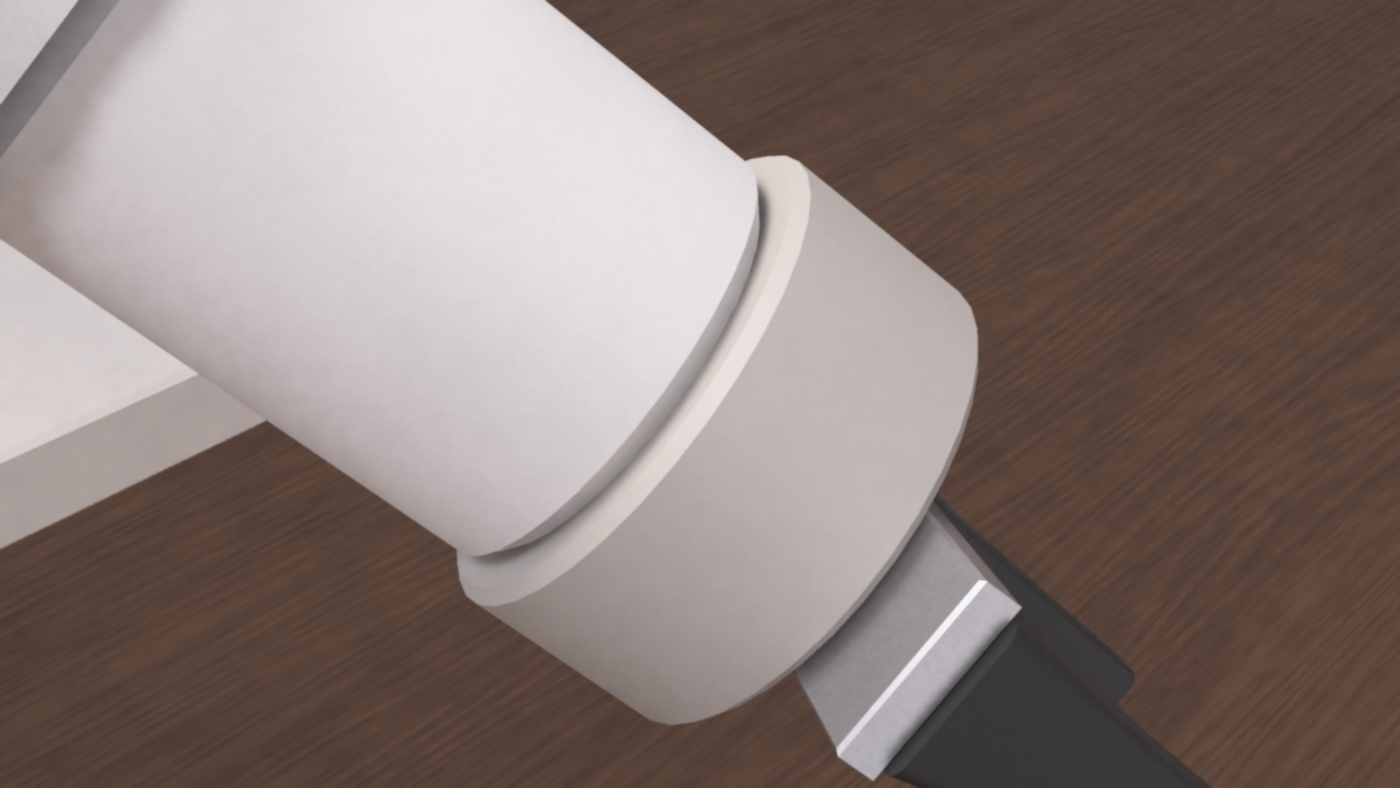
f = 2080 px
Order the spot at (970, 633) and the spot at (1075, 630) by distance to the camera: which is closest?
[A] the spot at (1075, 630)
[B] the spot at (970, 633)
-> [B] the spot at (970, 633)
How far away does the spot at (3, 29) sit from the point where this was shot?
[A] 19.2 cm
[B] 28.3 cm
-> [A] 19.2 cm
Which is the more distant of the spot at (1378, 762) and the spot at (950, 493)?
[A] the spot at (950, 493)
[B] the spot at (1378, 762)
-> [A] the spot at (950, 493)
